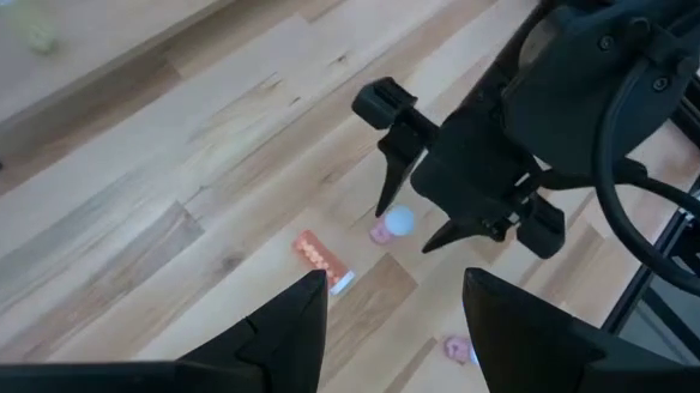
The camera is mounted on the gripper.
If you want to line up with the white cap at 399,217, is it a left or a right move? right
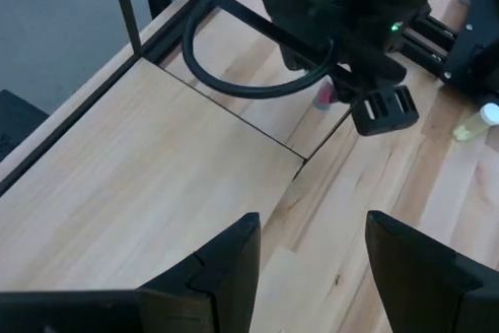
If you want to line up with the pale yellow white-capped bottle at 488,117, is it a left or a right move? right
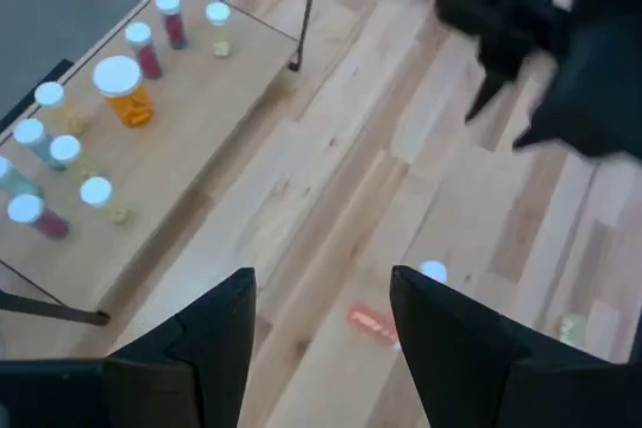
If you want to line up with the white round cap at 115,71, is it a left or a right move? left
